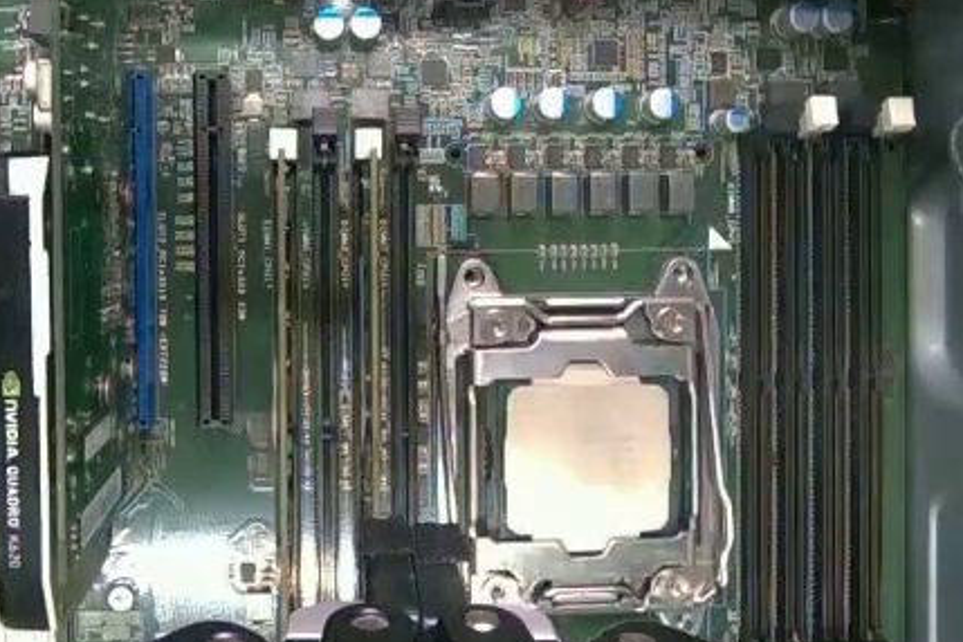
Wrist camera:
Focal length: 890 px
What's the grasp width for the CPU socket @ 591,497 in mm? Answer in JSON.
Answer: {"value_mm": 70}
